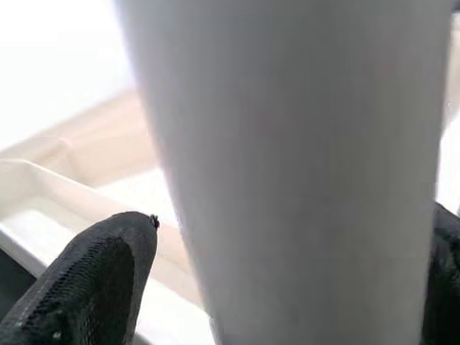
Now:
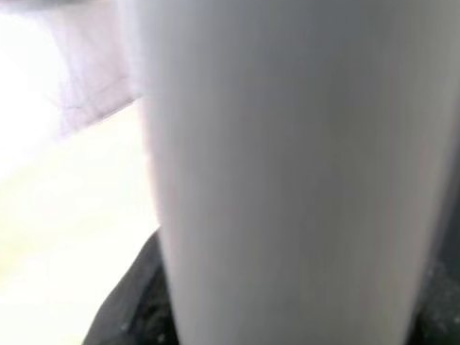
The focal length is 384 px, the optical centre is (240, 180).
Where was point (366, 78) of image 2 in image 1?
out of view
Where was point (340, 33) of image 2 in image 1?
out of view
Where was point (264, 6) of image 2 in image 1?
out of view
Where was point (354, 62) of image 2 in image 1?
out of view
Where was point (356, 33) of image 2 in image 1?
out of view
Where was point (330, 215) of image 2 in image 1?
out of view
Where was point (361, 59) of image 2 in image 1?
out of view
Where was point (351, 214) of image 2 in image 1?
out of view
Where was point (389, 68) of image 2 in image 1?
out of view
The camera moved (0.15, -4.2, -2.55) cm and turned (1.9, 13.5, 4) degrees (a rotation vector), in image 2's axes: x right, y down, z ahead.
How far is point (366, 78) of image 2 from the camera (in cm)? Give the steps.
Match in image 1: out of view, so can't triangulate
Depth ≈ 4.3 cm
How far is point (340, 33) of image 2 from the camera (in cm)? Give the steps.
Match in image 1: out of view, so can't triangulate
Depth ≈ 4.0 cm
